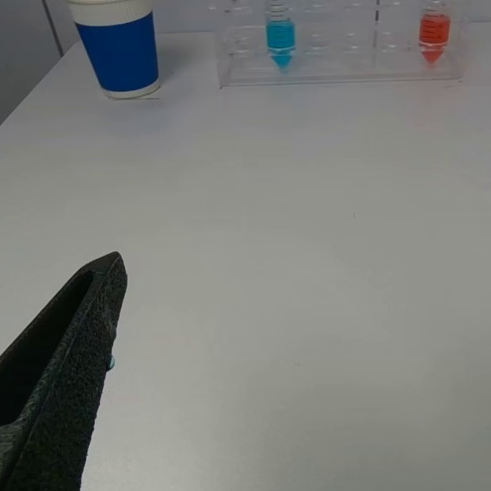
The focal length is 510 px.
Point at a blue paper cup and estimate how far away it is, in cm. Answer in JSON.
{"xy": [124, 70], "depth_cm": 47.9}
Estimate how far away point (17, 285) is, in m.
0.312
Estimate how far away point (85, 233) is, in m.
0.346
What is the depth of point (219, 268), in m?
0.314
